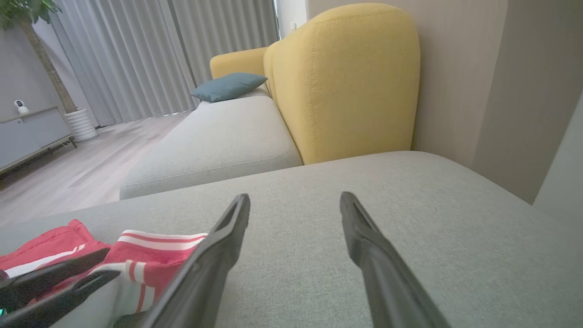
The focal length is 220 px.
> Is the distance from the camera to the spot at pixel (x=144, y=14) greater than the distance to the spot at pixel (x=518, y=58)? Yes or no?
Yes.
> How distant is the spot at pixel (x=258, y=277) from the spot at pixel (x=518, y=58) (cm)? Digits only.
57.2
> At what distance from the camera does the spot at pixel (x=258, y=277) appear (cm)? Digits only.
25.3
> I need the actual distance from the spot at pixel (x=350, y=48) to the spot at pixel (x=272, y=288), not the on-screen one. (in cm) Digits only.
50.9
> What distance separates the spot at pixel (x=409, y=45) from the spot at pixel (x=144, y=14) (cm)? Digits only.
386.1
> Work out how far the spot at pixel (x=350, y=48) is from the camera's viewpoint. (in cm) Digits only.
49.6
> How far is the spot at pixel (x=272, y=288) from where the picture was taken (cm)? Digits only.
24.1
